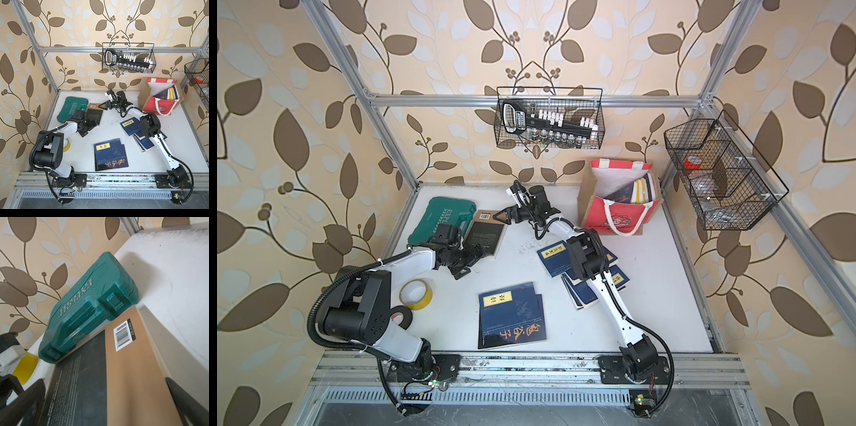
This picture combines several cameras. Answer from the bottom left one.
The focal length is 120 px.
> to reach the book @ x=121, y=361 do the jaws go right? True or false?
True
